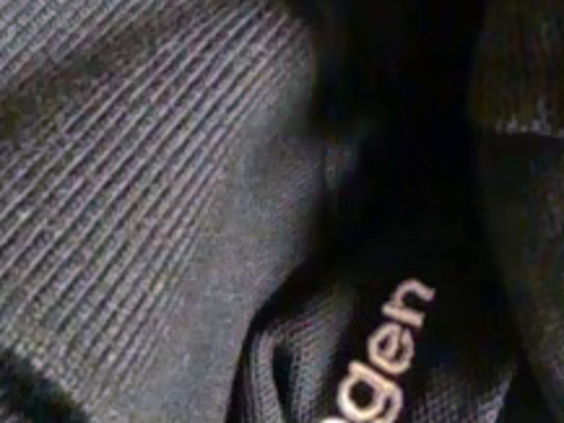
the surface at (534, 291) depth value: 9.8 centimeters
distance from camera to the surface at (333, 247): 12.1 centimeters
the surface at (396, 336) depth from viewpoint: 11.3 centimeters
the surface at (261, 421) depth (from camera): 11.2 centimeters
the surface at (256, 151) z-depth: 10.5 centimeters
